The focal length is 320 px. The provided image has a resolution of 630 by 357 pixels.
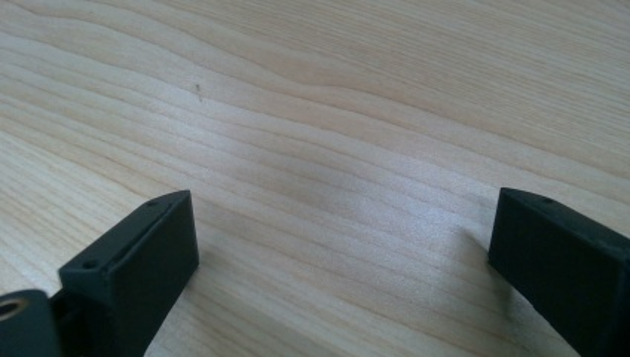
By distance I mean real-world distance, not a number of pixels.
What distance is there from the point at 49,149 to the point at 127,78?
4.0 cm

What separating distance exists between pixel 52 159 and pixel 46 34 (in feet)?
0.234

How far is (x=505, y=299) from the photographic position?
0.092 meters

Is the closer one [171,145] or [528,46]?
[171,145]

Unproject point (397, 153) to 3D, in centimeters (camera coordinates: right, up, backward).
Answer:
(3.0, 0.9, -11.5)

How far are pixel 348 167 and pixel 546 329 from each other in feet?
0.240

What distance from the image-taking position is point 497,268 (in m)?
0.094

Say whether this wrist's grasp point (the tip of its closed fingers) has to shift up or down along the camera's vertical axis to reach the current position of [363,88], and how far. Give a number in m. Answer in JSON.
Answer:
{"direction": "up", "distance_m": 0.042}

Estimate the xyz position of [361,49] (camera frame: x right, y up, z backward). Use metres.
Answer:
(0.020, 0.056, -0.139)

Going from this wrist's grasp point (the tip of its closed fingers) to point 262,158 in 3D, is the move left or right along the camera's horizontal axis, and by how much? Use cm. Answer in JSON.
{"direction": "left", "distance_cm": 2.7}

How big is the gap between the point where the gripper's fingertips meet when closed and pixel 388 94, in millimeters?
47

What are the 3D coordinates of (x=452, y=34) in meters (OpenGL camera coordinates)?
(0.062, 0.064, -0.144)

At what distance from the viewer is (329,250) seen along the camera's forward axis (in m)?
0.099

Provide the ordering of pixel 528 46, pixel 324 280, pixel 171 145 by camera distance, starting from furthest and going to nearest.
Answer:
pixel 528 46, pixel 171 145, pixel 324 280

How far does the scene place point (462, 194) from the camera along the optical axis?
0.353 feet

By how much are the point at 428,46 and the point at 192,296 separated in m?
0.134

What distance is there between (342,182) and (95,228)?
81mm

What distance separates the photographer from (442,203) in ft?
0.349

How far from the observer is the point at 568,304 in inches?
2.50

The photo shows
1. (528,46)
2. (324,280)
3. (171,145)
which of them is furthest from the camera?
(528,46)

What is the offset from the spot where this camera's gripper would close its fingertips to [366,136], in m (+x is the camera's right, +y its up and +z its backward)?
(0.010, 0.022, -0.006)

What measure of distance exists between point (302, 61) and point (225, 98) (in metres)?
0.036

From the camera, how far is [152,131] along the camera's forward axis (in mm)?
120

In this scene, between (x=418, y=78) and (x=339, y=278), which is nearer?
(x=339, y=278)

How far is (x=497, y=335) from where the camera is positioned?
0.288ft

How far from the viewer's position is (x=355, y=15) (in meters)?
0.150
